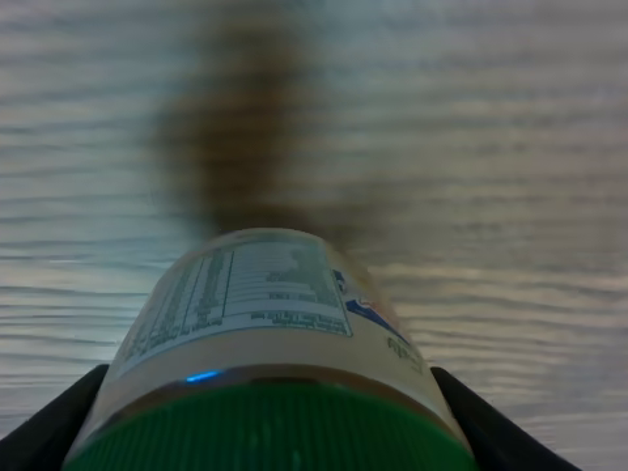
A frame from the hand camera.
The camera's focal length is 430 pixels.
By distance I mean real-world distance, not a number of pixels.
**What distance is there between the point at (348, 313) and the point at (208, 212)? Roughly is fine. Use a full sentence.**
As the crow flies, the point at (348, 313) to the point at (208, 212) is 8 centimetres.

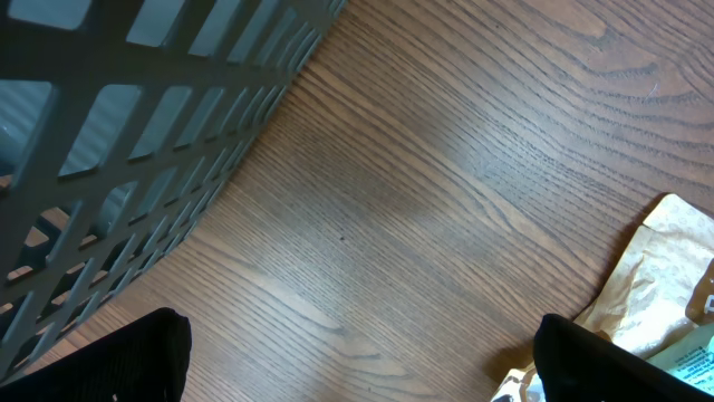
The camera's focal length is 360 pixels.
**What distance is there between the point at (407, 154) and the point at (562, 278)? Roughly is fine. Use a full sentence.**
As the crow flies, the point at (407, 154) to the point at (562, 278) is 15 centimetres.

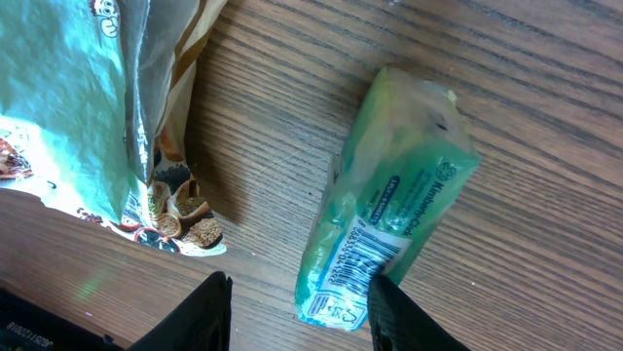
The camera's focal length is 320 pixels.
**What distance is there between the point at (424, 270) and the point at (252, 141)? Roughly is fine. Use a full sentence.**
As the crow flies, the point at (424, 270) to the point at (252, 141) is 10 centimetres.

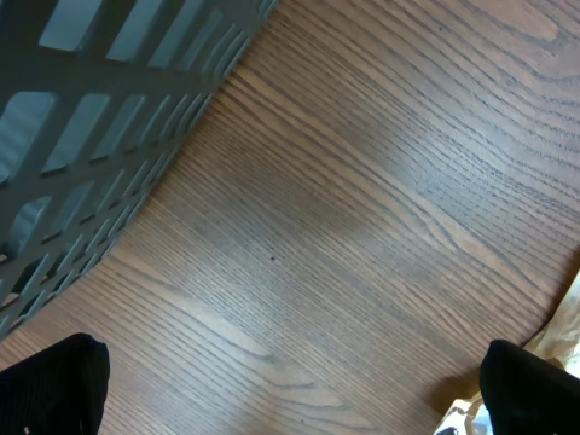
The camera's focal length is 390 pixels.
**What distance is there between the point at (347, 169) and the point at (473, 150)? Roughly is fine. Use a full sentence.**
As the crow flies, the point at (347, 169) to the point at (473, 150) is 8 centimetres.

